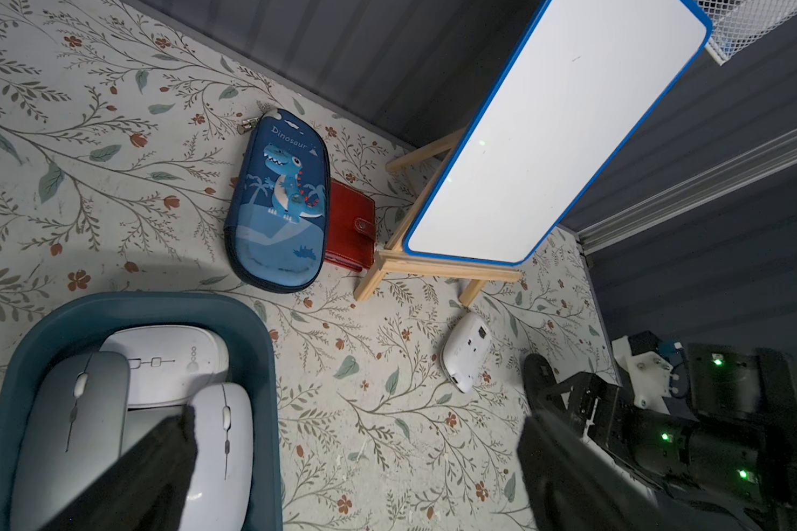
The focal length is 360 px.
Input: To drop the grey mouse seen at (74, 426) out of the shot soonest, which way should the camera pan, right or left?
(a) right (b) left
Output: a
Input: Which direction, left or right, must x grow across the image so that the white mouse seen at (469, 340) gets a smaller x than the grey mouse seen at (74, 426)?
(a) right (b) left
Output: b
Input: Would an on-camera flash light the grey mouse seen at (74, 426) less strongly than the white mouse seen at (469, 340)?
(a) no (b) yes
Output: a
